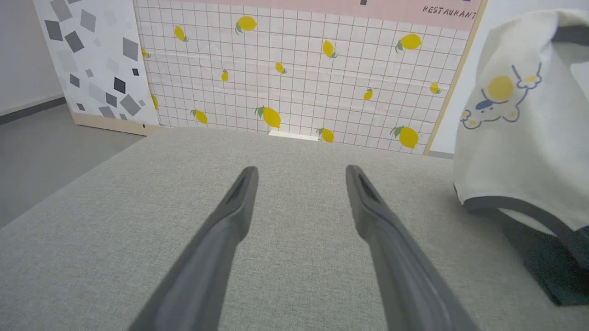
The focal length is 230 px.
Q1. What's the camera's distance to point 505,203?
A1. 10 inches

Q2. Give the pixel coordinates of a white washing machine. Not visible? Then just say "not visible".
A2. not visible

